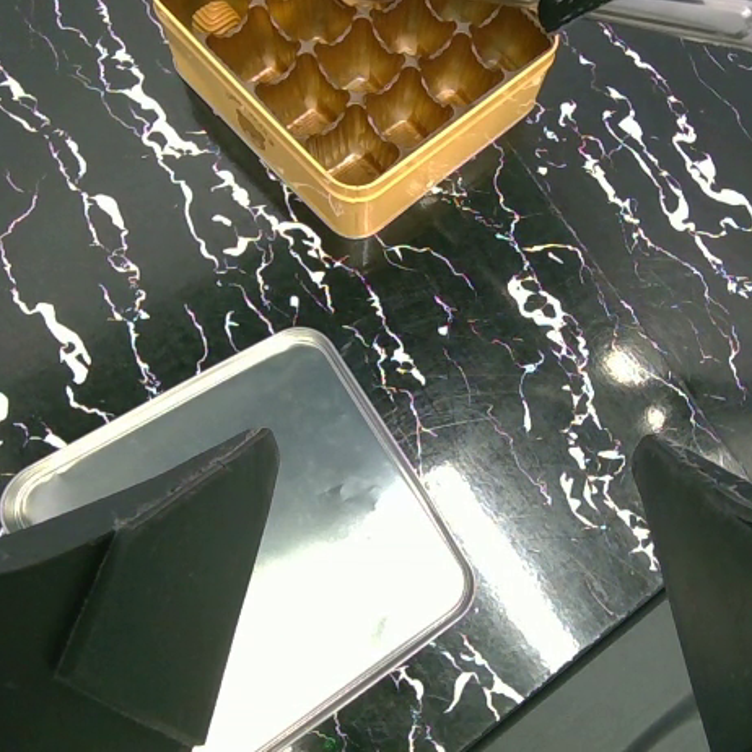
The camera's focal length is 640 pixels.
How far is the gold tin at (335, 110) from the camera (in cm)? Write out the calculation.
Actual span ≈ 12.5 cm
Edges: (316, 212), (356, 5)
Apparent span = sqrt((356 - 316)^2 + (212 - 5)^2) = 211 px
Depth = focal length * actual span / apparent span = 640 * 12.5 / 211 = 37.9 cm
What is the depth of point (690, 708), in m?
0.35
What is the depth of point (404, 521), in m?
0.35
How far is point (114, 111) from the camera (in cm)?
38.9
